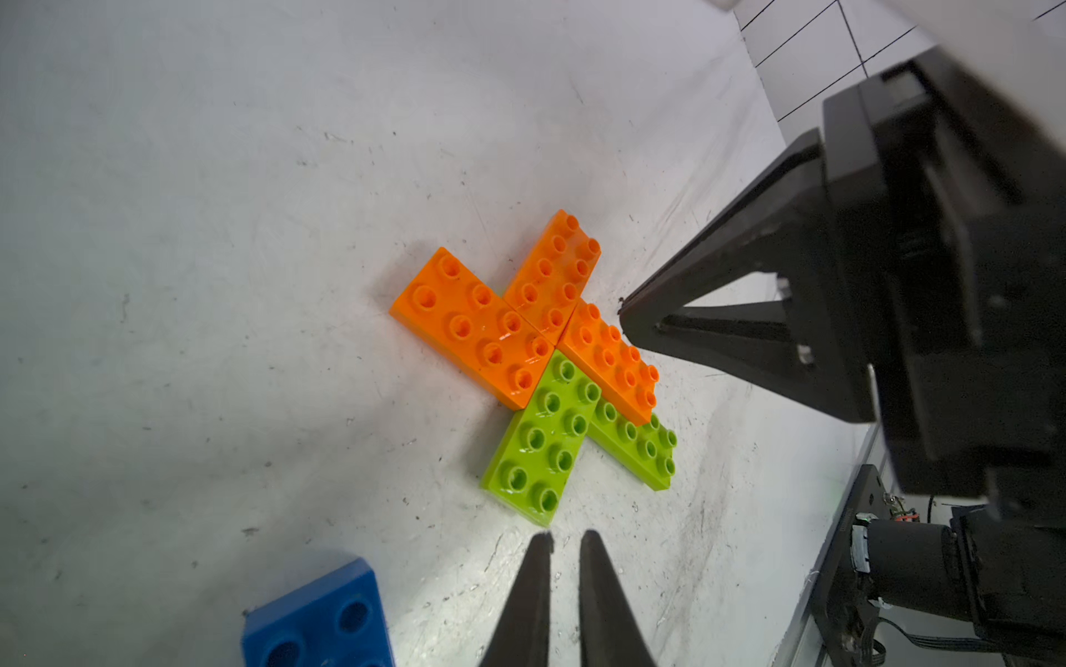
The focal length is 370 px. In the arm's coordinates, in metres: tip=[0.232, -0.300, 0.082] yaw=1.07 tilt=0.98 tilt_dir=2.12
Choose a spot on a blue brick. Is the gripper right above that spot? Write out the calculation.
Blue brick: at (320, 626)
Going straight down, the gripper lands at: (448, 521)
Gap right in the picture ≈ -0.042 m
Gap up in the picture ≈ -0.019 m
Picture right, in the arm's axes = (cos(yaw), sin(yaw)) = (cos(1.07), sin(1.07)) = (0.480, 0.877)
Picture up, in the arm's axes = (-sin(yaw), cos(yaw)) = (-0.877, 0.480)
Move = gap right * picture right + gap up * picture up = -0.042 * (0.480, 0.877) + (-0.019) * (-0.877, 0.480) = (-0.003, -0.046) m
Goal = tip + move = (0.232, -0.300) + (-0.003, -0.046) = (0.229, -0.346) m
Distance to move = sqrt((-0.003)^2 + (-0.046)^2) = 0.046 m
Lined up (within 0.02 m)? 0.046 >= 0.02, so no
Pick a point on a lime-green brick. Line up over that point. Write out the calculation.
Lime-green brick: at (531, 466)
Going straight down, the gripper lands at: (448, 521)
Gap right in the picture ≈ 0.025 m
Gap up in the picture ≈ 0.019 m
Picture right, in the arm's axes = (cos(yaw), sin(yaw)) = (cos(1.07), sin(1.07)) = (0.480, 0.877)
Picture up, in the arm's axes = (-sin(yaw), cos(yaw)) = (-0.877, 0.480)
Move = gap right * picture right + gap up * picture up = 0.025 * (0.480, 0.877) + 0.019 * (-0.877, 0.480) = (-0.005, 0.031) m
Goal = tip + move = (0.232, -0.300) + (-0.005, 0.031) = (0.227, -0.269) m
Distance to move = sqrt((-0.005)^2 + 0.031^2) = 0.031 m
Lined up before moving (within 0.02 m)? 0.031 >= 0.02, so no
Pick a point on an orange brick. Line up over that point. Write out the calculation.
Orange brick: at (446, 307)
Going straight down, the gripper lands at: (448, 521)
Gap right in the picture ≈ -0.016 m
Gap up in the picture ≈ 0.072 m
Picture right, in the arm's axes = (cos(yaw), sin(yaw)) = (cos(1.07), sin(1.07)) = (0.480, 0.877)
Picture up, in the arm's axes = (-sin(yaw), cos(yaw)) = (-0.877, 0.480)
Move = gap right * picture right + gap up * picture up = -0.016 * (0.480, 0.877) + 0.072 * (-0.877, 0.480) = (-0.071, 0.021) m
Goal = tip + move = (0.232, -0.300) + (-0.071, 0.021) = (0.161, -0.279) m
Distance to move = sqrt((-0.071)^2 + 0.021^2) = 0.074 m
Lined up before moving (within 0.02 m)? 0.074 >= 0.02, so no
